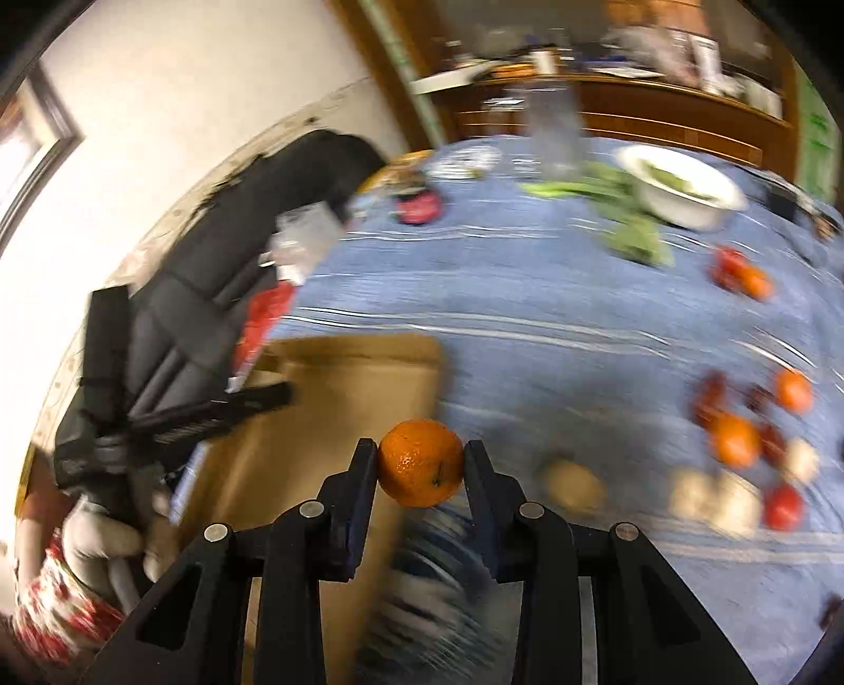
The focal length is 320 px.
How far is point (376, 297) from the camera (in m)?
0.34
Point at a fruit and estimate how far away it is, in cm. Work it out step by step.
Pixel: (420, 455)
Opposite edges: (420, 419), (420, 507)
Span in the image = 507 - 419 = 88 px
True span ≈ 3.3 cm
Depth = focal length × true span / span in the image = 320 × 3.3 / 88 = 12.0 cm
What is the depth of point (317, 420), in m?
0.28
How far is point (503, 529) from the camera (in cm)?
6.9
